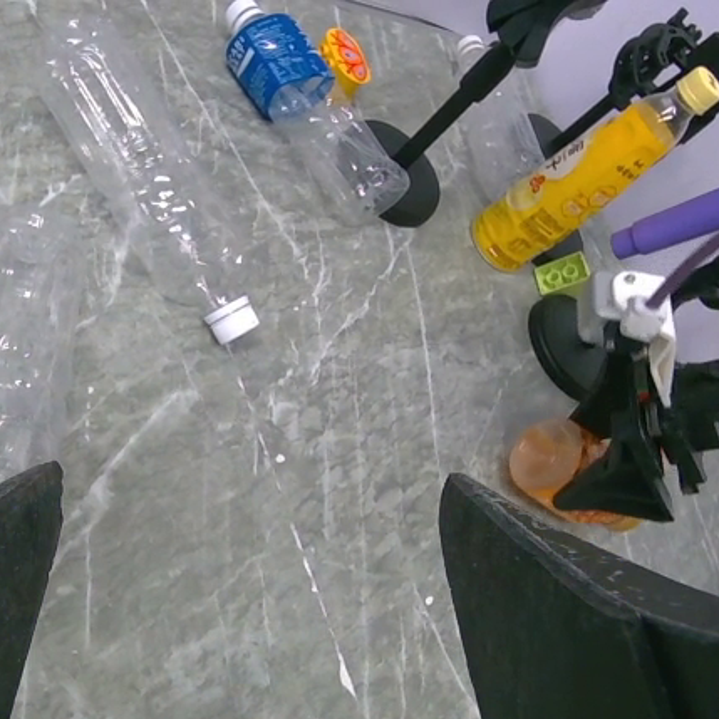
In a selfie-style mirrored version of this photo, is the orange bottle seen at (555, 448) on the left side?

yes

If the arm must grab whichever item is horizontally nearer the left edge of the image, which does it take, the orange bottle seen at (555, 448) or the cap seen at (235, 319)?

the cap

